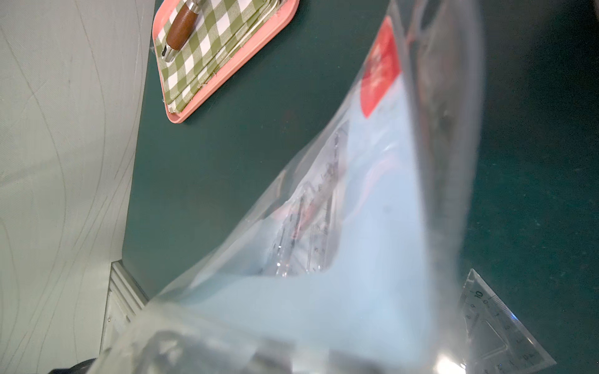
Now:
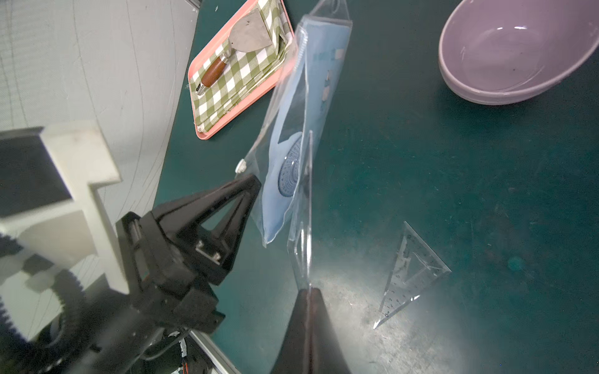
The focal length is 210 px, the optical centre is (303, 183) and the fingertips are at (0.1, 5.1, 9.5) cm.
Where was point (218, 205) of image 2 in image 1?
out of view
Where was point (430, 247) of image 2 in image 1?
[516, 317]
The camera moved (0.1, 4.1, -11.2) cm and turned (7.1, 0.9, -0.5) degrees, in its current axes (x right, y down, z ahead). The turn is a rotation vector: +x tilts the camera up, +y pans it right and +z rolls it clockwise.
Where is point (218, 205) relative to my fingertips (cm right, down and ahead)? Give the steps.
In image 1: out of view, so can't triangulate
Depth by eye ≈ 15.7 cm
Right of the camera ≈ -6.4 cm
Down from the camera ≈ 1.5 cm
From the fingertips = (right, down, depth) − fingertips = (-6.4, 1.5, 15.7) − (0.1, 5.1, 9.5) = (-6.5, -3.6, 6.2) cm
Between the fingers? no
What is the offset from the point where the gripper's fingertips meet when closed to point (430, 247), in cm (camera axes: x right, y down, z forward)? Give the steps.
In image 1: (516, 317)
Lens distortion: small
With the camera's turn undone = (516, 317) rotated by (-7.1, -0.9, 0.5) degrees = (528, 356)
Disparity in y = 356 − 247 = 109 px
Pixels from centre = 356 − 183 = 173 px
Depth = (focal length × move down − pixels from centre × move ahead) / disparity = (210 × 4.1 − 173 × (-11.2)) / 109 = (861 − (-1937.6)) / 109 = 2798.6 / 109 = 25.7 cm
Right of the camera ≈ 15.4 cm
Down from the camera ≈ 7.3 cm
From the fingertips = (right, down, depth) − fingertips = (15.4, 7.3, 25.7) − (0.1, 5.1, 9.5) = (15.3, 2.2, 16.2) cm
Between the fingers? no
